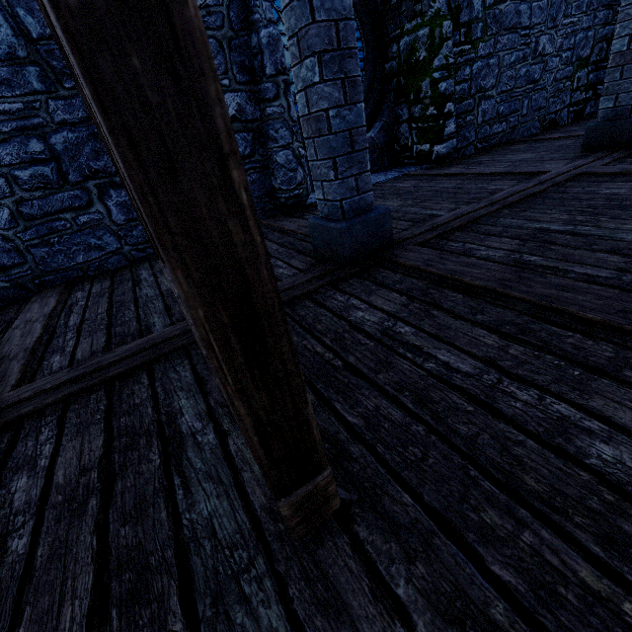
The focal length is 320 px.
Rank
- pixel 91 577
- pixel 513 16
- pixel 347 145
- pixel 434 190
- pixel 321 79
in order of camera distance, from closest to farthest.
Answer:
pixel 91 577, pixel 321 79, pixel 347 145, pixel 434 190, pixel 513 16

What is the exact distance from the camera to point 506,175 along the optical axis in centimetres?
443

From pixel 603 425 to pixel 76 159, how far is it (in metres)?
5.08

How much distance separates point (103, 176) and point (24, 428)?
11.0ft

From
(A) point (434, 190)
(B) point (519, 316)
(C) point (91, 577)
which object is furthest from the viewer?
(A) point (434, 190)

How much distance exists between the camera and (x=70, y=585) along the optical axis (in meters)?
0.96

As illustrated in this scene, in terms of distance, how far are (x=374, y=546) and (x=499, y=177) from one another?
16.2ft

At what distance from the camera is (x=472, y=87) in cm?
620

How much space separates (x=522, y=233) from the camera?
2.58 m

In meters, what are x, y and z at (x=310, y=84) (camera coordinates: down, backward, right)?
(-1.58, -2.16, -0.04)

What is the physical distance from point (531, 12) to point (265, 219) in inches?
274

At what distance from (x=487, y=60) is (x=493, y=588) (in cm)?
832

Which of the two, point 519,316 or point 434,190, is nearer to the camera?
point 519,316

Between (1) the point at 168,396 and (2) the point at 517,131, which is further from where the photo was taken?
(2) the point at 517,131

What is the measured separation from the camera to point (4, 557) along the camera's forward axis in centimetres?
108

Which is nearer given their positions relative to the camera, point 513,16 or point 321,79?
point 321,79

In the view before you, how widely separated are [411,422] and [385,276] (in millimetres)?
1372

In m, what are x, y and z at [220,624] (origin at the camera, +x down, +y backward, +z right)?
(0.79, -0.81, -0.24)

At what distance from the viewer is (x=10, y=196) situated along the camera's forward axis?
3.52 m

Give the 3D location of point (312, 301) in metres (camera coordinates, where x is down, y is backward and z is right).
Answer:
(-0.10, -2.28, -0.02)

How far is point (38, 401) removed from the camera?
1807mm

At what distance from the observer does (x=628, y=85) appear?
407 cm

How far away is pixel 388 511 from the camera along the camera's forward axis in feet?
3.16
